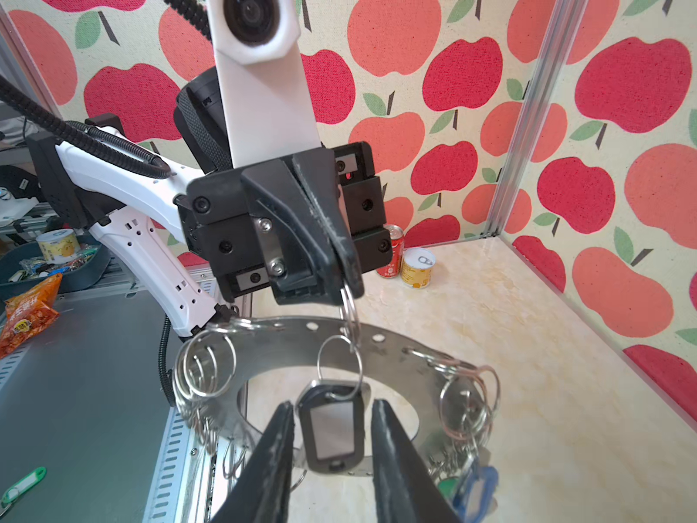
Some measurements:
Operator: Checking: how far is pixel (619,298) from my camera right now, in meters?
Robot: about 0.623m
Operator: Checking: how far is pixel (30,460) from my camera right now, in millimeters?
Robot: about 446mm
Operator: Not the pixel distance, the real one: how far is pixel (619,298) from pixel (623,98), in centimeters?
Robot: about 35.9cm
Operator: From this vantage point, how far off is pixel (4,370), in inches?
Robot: about 21.7in
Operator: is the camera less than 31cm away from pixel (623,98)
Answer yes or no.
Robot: no
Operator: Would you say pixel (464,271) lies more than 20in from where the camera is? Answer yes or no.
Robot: yes
